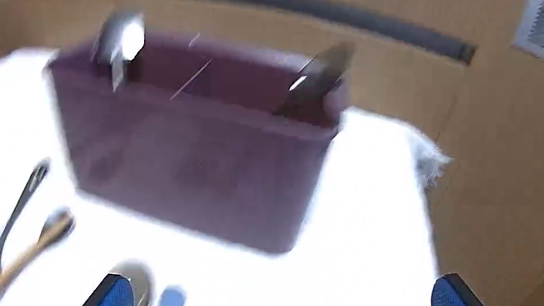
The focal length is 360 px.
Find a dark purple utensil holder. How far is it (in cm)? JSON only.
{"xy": [205, 159], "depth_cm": 19.0}
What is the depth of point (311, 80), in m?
0.22
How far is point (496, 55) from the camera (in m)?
0.35
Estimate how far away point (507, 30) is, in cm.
32.5
